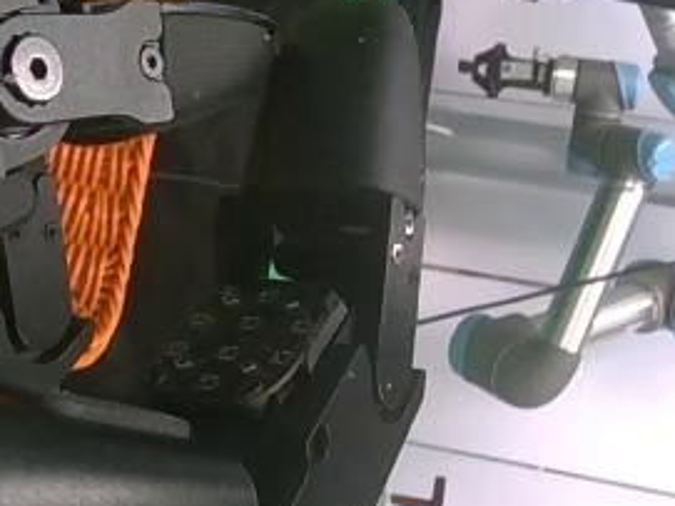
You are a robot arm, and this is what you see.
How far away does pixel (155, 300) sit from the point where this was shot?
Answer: It's about 0.856 m away.
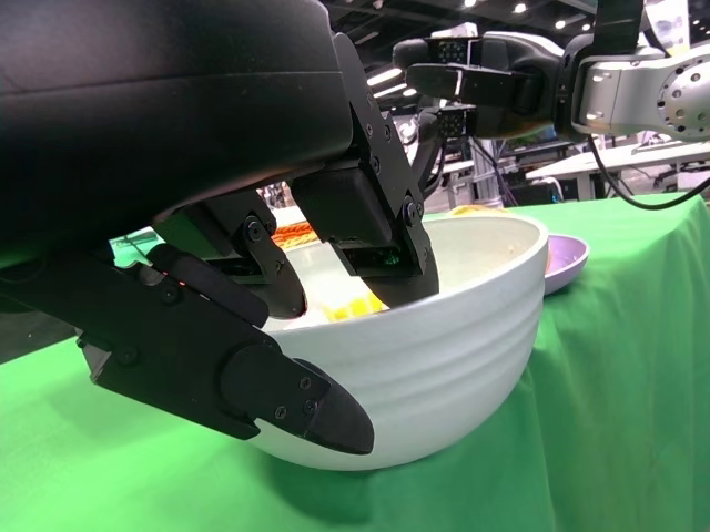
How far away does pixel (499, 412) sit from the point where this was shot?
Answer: It's about 0.255 m away.
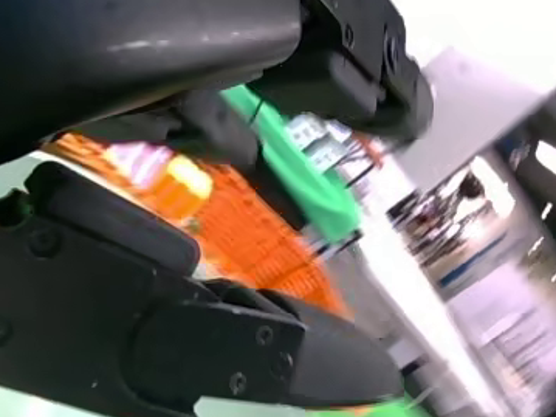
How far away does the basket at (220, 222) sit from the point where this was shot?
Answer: It's about 0.500 m away.
